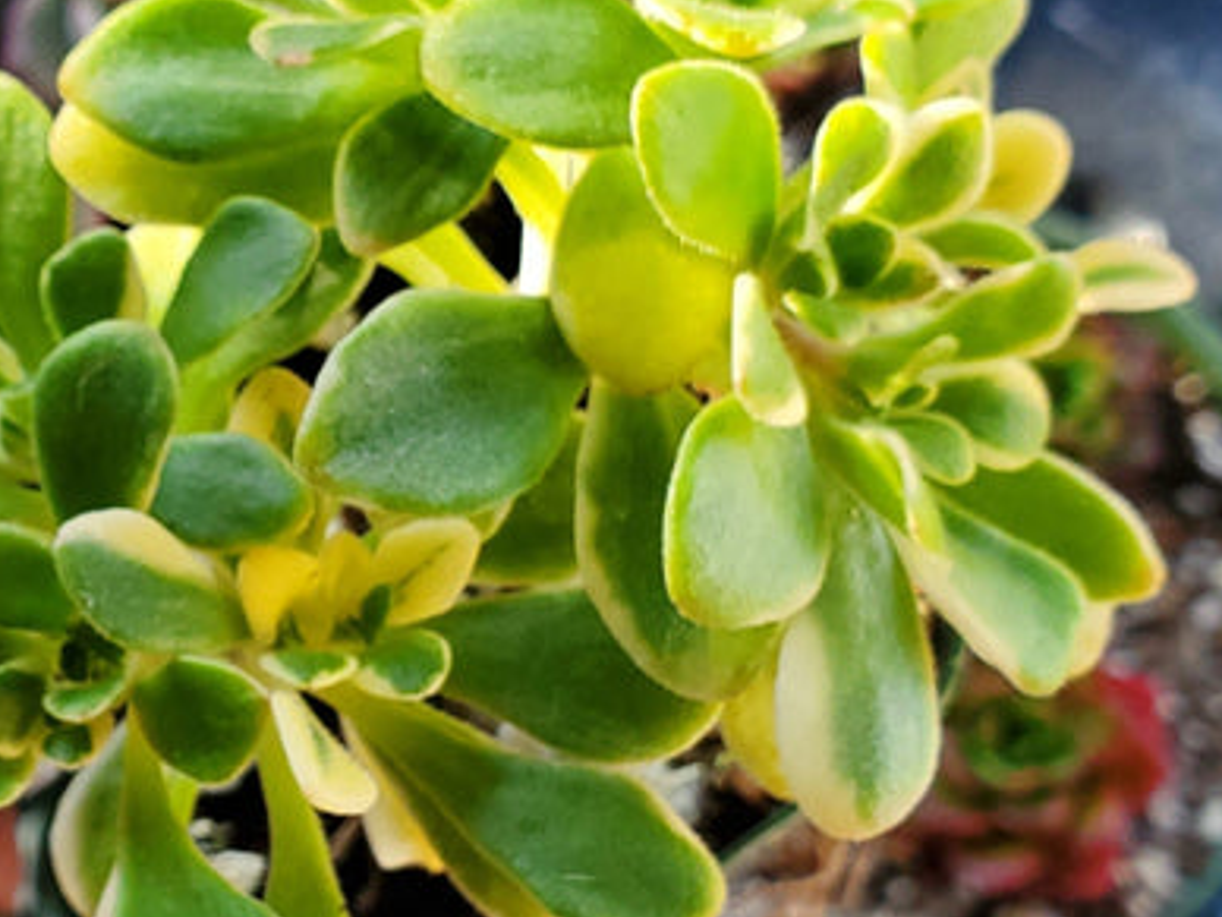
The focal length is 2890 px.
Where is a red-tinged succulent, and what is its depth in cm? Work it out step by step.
Location: (1044, 786)
Endpoints: (936, 868), (1157, 694)
Size in pixels = sqrt((1157 - 936)^2 + (868 - 694)^2) = 281 px
Actual size ≈ 3.4 cm
Distance = focal length * actual size / size in pixels = 2890 * 3.4 / 281 = 35.0 cm
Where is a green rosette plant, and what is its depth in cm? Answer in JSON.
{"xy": [445, 408], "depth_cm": 21.1}
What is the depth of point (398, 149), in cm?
21.7
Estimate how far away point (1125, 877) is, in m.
0.374
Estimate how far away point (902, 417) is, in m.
0.217
